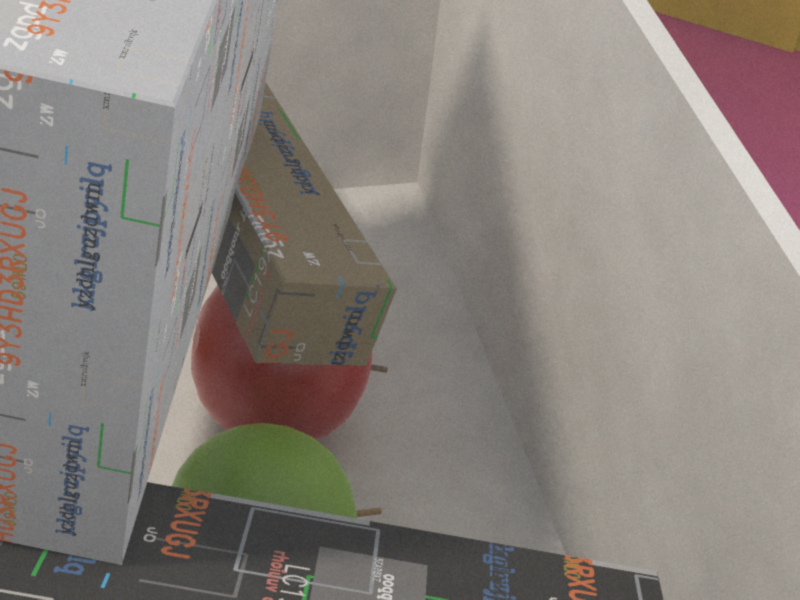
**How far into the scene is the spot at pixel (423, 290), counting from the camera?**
about 0.70 metres

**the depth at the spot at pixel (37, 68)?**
about 0.32 metres

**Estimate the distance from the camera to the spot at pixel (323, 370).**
about 0.58 metres

